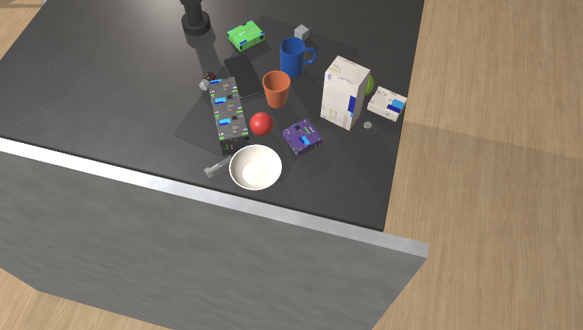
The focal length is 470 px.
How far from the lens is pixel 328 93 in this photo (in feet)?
3.87

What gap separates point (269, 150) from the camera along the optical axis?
3.876ft

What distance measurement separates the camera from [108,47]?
1397 mm

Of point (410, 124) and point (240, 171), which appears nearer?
point (240, 171)

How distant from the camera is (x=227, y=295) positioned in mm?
1070

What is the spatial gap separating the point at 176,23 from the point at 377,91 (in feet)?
2.17

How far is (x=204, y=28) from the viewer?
1.41 m

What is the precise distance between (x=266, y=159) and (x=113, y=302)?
2.666 ft

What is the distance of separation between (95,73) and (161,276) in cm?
64.1

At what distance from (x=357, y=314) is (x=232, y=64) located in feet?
2.60

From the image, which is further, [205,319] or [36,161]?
[205,319]

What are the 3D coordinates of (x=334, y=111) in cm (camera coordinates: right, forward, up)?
(11.2, 122.3, 14.1)

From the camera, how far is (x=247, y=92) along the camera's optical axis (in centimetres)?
130.5

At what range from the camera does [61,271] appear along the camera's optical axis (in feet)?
4.46

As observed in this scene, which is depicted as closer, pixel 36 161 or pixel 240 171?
pixel 36 161

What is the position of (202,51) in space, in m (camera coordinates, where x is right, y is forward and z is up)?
(-0.265, 1.395, 0.339)

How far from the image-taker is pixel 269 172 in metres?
1.18
